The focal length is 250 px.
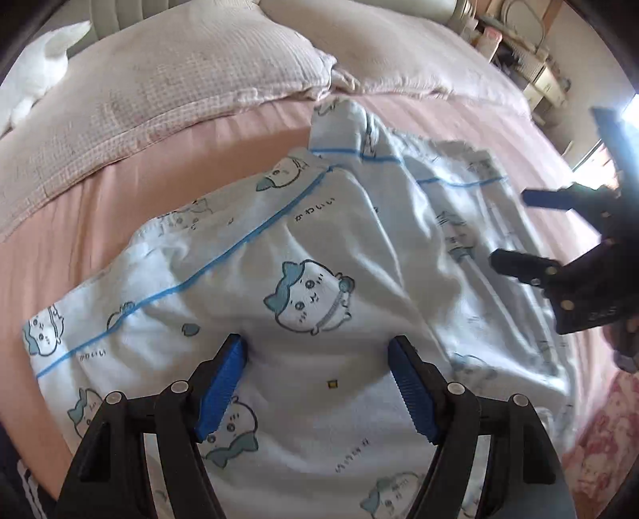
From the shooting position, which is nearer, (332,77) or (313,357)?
(313,357)

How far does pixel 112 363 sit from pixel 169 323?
4.8 centimetres

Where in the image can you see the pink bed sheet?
(100, 223)

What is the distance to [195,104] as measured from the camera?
0.495 feet

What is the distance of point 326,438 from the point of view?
9.7 centimetres

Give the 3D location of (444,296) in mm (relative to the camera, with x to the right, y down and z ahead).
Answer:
(75, 14, 128)

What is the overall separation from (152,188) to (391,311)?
18.5cm

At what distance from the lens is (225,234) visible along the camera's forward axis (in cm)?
12.8

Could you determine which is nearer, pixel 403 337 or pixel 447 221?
pixel 403 337

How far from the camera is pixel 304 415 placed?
10.1cm

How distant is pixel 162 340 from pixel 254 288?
0.194ft

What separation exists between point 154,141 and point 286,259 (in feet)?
0.520

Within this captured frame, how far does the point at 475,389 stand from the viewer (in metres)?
0.103

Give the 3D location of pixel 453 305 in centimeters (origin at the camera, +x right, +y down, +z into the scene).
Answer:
(8.1, 2.0, 12.6)

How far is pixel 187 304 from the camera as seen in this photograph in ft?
0.376

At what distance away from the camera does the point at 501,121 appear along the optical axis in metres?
0.318

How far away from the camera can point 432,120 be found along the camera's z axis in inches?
9.63
